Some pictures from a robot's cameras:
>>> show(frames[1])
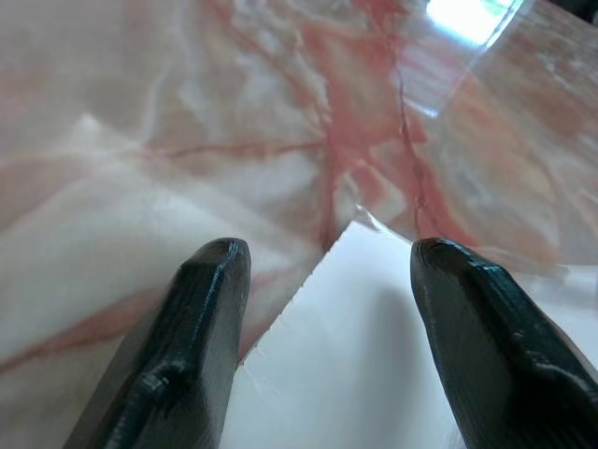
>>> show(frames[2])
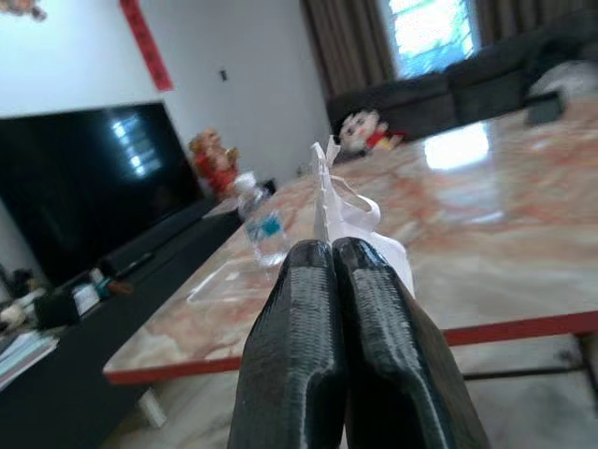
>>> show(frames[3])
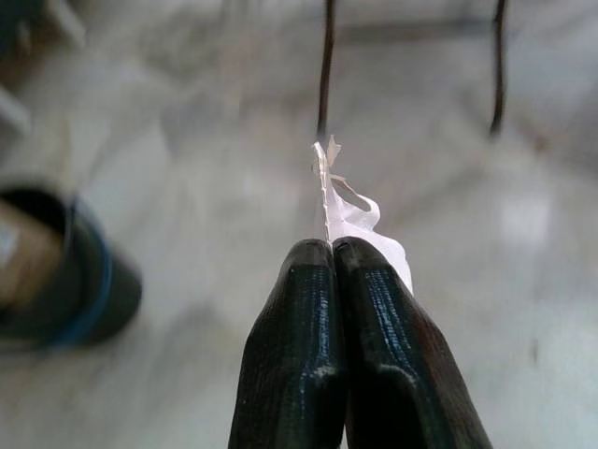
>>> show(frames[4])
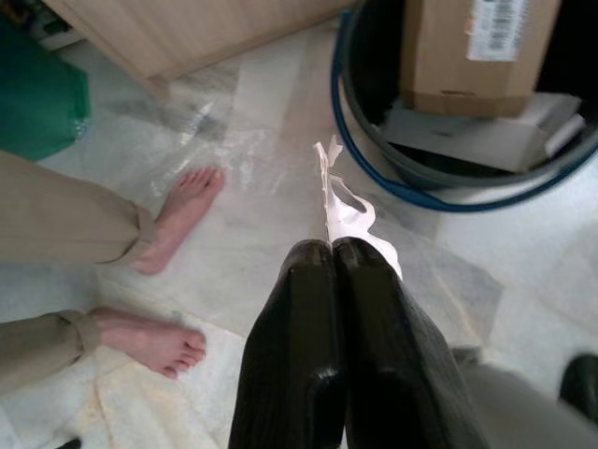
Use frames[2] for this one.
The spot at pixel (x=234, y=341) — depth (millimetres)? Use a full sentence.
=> The estimated depth of the spot at pixel (x=234, y=341) from the camera is 380 millimeters.
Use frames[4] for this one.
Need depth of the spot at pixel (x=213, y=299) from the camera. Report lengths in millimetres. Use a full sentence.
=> The spot at pixel (x=213, y=299) lies at roughly 699 millimeters from the camera.
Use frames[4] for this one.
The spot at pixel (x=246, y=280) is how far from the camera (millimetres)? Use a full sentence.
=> Relative to the camera, the spot at pixel (x=246, y=280) sits at a depth of 695 millimeters.
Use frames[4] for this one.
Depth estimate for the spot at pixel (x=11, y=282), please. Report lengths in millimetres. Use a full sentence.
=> Relative to the camera, the spot at pixel (x=11, y=282) sits at a depth of 796 millimeters.
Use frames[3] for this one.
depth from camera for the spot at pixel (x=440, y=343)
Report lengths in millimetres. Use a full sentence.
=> The distance between the lens and the spot at pixel (x=440, y=343) is 61 millimeters.
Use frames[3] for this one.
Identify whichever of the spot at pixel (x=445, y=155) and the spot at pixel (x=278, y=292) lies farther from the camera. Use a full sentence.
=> For the spot at pixel (x=445, y=155) versus the spot at pixel (x=278, y=292), the deeper object is the spot at pixel (x=445, y=155).
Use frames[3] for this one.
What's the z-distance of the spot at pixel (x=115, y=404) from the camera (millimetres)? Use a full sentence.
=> The distance between the lens and the spot at pixel (x=115, y=404) is 782 millimeters.
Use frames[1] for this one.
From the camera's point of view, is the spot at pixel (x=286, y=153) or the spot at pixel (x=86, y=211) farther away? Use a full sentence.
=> Comparing the spot at pixel (x=86, y=211) with the spot at pixel (x=286, y=153), the object at greater depth is the spot at pixel (x=286, y=153).
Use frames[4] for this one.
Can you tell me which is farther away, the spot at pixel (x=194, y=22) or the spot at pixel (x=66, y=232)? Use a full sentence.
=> Out of the spot at pixel (x=194, y=22) and the spot at pixel (x=66, y=232), the one further from the camera is the spot at pixel (x=194, y=22).
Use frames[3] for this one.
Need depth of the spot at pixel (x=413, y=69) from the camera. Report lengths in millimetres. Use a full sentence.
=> By my estimate, the spot at pixel (x=413, y=69) is 1027 millimeters from the camera.
